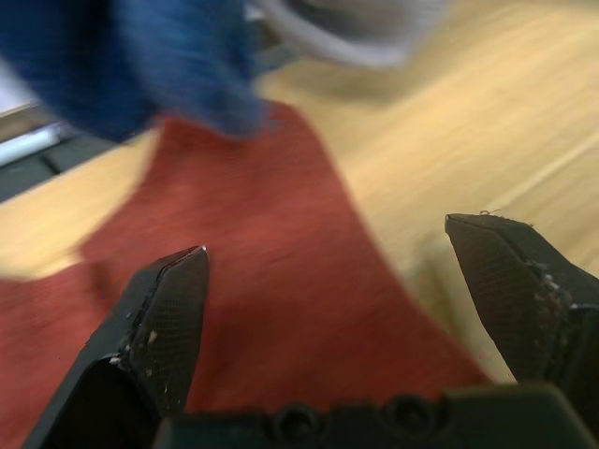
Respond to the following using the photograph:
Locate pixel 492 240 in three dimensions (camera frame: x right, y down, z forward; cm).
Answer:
(4.2, 0.4, 8.2)

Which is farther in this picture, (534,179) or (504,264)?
(534,179)

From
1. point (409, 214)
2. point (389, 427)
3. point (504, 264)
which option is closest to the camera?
point (389, 427)

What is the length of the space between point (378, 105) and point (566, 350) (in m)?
0.137

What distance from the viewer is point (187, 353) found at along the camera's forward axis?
84 mm

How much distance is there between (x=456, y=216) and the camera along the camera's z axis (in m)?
0.104

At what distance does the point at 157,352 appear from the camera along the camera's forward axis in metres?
0.069

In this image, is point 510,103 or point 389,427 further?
point 510,103

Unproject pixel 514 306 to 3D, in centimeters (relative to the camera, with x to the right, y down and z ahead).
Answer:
(4.3, 1.7, 7.4)

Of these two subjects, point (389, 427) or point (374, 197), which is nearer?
point (389, 427)

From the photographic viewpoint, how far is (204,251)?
0.101m

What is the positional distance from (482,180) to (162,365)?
0.138 meters

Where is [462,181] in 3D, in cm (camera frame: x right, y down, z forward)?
(6.6, -1.7, 15.2)

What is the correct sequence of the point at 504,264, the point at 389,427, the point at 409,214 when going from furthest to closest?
1. the point at 409,214
2. the point at 504,264
3. the point at 389,427

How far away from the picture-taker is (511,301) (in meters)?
0.075

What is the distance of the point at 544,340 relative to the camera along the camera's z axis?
0.066m

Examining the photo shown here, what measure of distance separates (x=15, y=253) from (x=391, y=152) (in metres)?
0.151

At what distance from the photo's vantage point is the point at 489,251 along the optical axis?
3.29 inches

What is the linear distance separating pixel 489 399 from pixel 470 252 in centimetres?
4.6

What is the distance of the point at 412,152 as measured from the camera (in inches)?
6.29

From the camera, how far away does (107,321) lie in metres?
0.068

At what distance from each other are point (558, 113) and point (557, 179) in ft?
0.136
